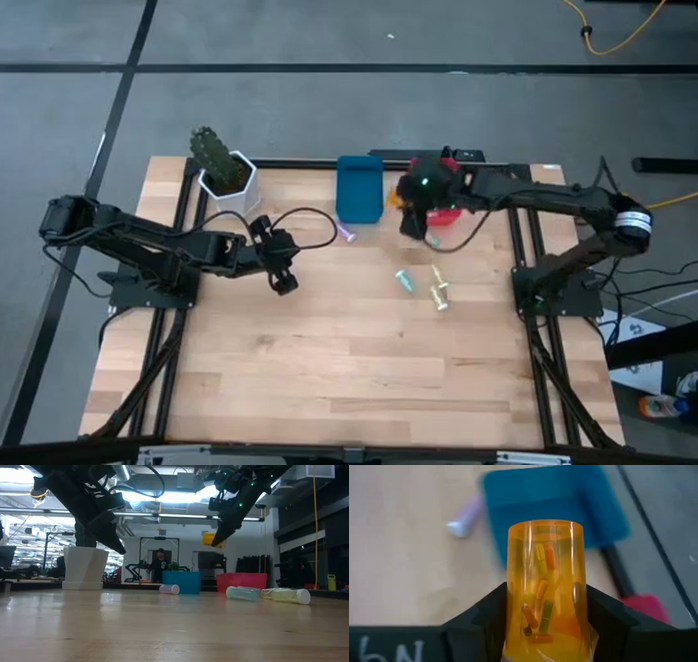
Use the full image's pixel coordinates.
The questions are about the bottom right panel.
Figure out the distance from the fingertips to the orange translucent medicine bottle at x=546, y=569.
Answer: 35mm
